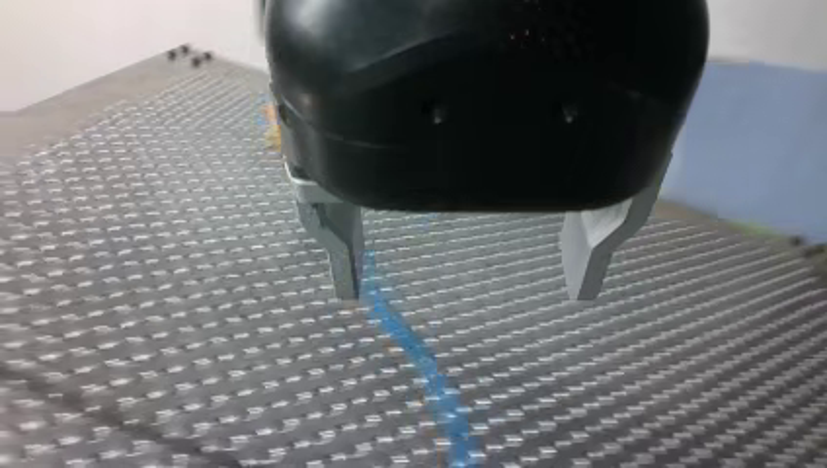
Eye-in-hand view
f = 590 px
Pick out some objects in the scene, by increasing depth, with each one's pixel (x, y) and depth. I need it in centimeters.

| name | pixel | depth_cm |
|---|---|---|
| blue strip | [443, 402] | 35.7 |
| orange object | [274, 131] | 61.3 |

